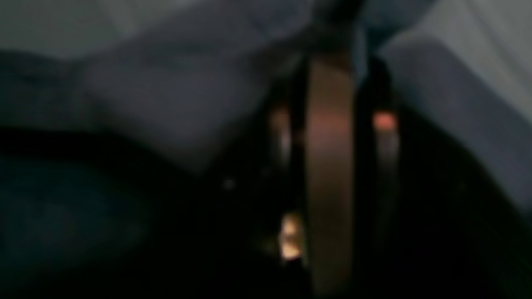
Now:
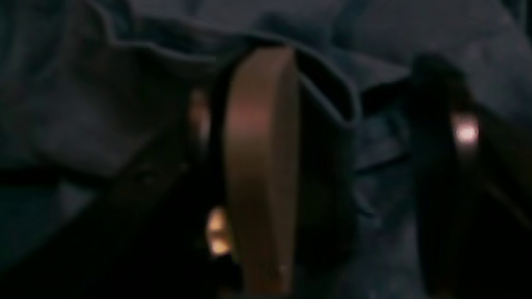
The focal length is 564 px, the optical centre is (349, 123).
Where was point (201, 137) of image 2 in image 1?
on the gripper
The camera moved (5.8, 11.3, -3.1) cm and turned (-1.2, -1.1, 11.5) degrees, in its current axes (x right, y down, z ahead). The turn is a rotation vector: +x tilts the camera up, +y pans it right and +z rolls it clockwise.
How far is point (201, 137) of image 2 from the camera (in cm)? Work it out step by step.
Same point in image 1: it moves with the camera, so can't triangulate
Depth by eye ≈ 8.8 cm
